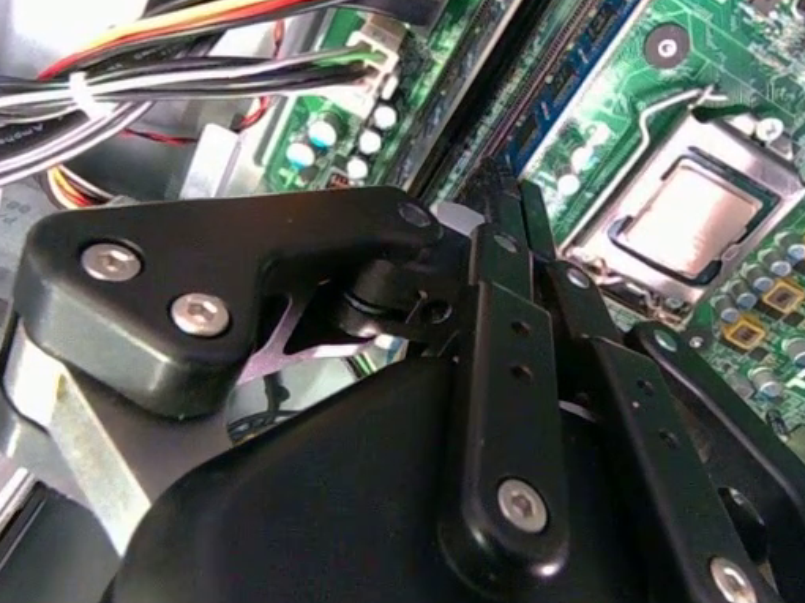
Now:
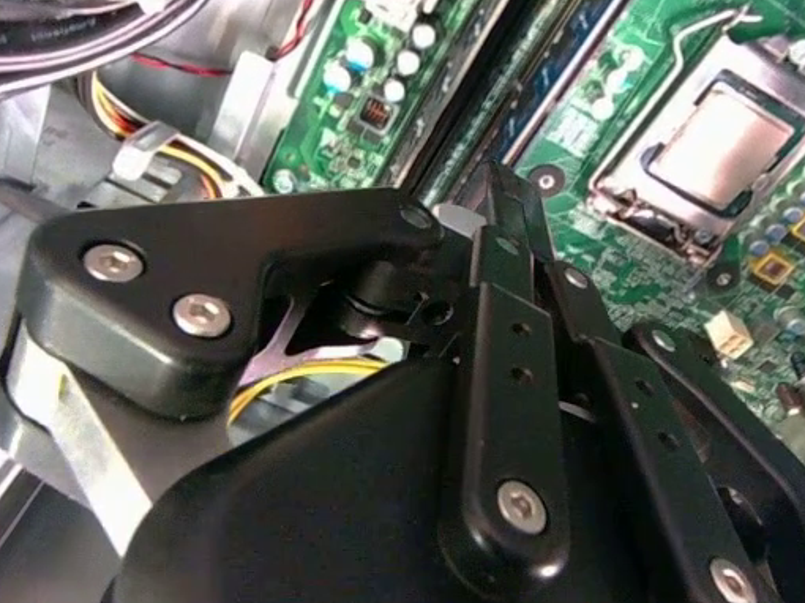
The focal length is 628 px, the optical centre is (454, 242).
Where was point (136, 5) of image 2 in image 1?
[81, 111]
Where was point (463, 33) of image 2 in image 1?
[425, 113]
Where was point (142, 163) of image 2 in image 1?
hidden
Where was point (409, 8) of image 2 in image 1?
[367, 96]
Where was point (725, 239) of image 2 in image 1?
[696, 305]
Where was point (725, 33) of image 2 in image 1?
[691, 112]
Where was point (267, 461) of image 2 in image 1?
on the gripper
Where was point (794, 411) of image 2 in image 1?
hidden
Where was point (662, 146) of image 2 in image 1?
[630, 218]
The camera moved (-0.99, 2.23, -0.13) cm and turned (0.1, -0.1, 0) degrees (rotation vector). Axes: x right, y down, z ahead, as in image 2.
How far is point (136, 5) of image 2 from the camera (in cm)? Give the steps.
Same point in image 1: (81, 111)
Lens distortion: small
With the camera's turn undone = (81, 111) rotated by (-0.1, 0.1, 0) degrees = (83, 112)
Parallax in y = 112 - 5 = 107 px
Pixels from centre = 112 - 242 = -130 px
Depth = (focal length * move down - pixels from centre * move ahead) / parallax = (628 * 2.23 - (-130) * (-0.13)) / 107 = (1400.44 - 16.9) / 107 = 1383.54 / 107 = 12.9 cm
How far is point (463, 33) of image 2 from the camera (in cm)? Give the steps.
Same point in image 1: (425, 113)
Lens distortion: small
With the camera's turn undone = (425, 113) rotated by (-0.1, 0.1, 0) degrees = (426, 114)
Parallax in y = 114 - 33 = 81 px
Pixels from centre = 114 - 242 = -128 px
Depth = (focal length * move down - pixels from centre * move ahead) / parallax = (628 * 2.23 - (-128) * (-0.13)) / 81 = (1400.44 - 16.64) / 81 = 1383.8 / 81 = 17.1 cm
